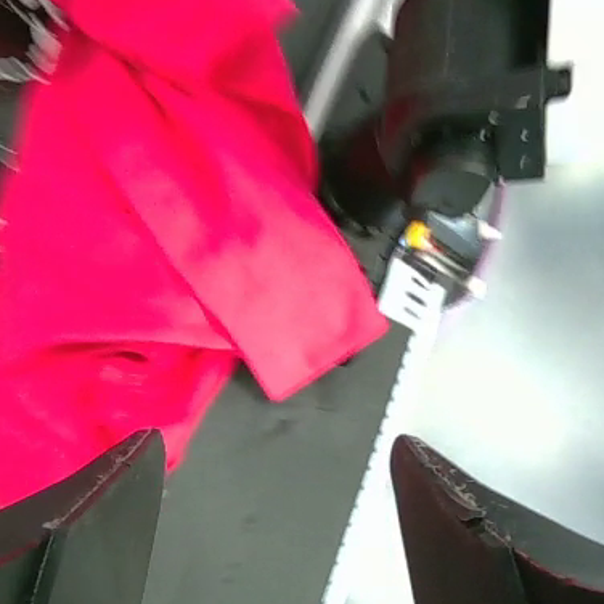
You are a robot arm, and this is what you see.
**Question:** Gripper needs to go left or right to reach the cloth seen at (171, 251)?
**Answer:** Left.

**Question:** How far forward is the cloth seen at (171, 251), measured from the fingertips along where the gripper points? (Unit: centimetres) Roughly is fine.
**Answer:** 15 cm.

